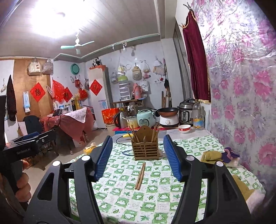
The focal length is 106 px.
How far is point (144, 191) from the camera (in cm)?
32.2
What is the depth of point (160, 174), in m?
0.421
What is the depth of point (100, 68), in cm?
256.9
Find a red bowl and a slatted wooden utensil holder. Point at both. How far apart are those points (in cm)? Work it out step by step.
Red bowl: at (184, 128), depth ≈ 88.1 cm
Slatted wooden utensil holder: at (145, 146), depth ≈ 56.6 cm
Offset across the image ≈ 37.5 cm
Depth offset = 88.1 − 56.6 = 31.5 cm
Distance = √(offset across the image² + depth offset²) = √(37.5² + 31.5²) = 49.0 cm
